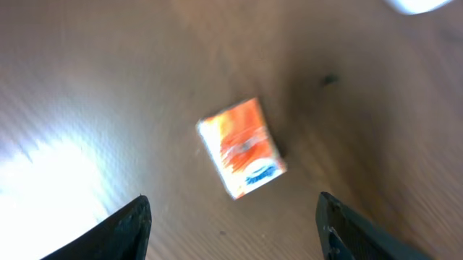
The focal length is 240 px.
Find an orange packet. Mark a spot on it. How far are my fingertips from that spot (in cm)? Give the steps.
Where the fingertips would meet: at (228, 215), depth ~ 9.5 cm
Orange packet: at (234, 133), depth ~ 19.9 cm
Ahead = object depth - fingertip depth = 19.9 - 9.5 = 10.4 cm
Right of the fingertips ~ 0.4 cm
Down from the fingertips ~ -3.1 cm
Total distance = sqrt(ahead**2 + right**2 + down**2) = sqrt(10.4**2 + 0.4**2 + (-3.1)**2) = 10.9 cm
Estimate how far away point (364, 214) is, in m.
0.260
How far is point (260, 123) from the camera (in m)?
0.206
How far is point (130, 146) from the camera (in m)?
0.207
